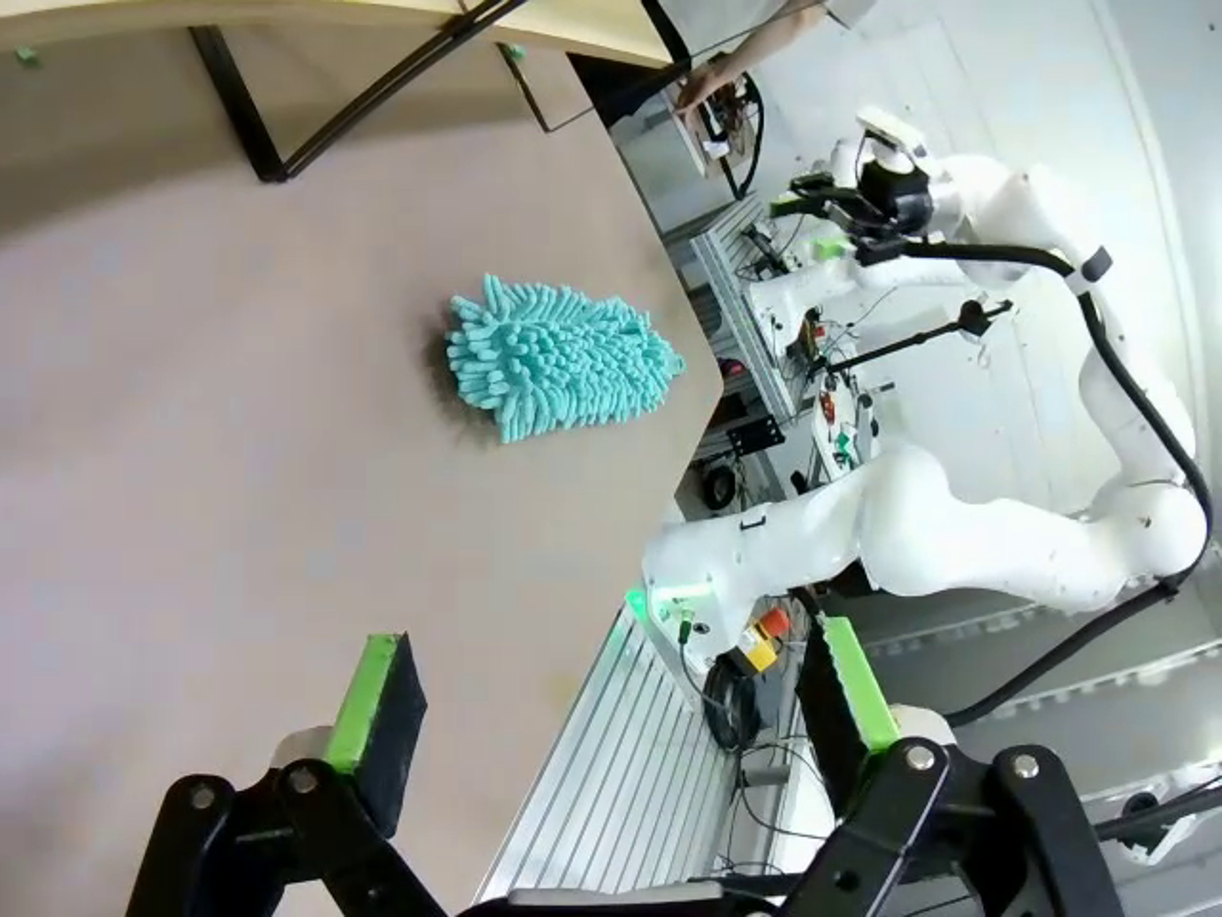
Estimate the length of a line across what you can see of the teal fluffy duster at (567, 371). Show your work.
Real span ~ 11.0 cm
Endpoints: (552, 287), (577, 424)
Apparent span = sqrt((577 - 552)**2 + (424 - 287)**2) = 139 px
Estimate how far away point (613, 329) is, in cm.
60.4
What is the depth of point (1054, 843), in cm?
7.1
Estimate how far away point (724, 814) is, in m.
0.894
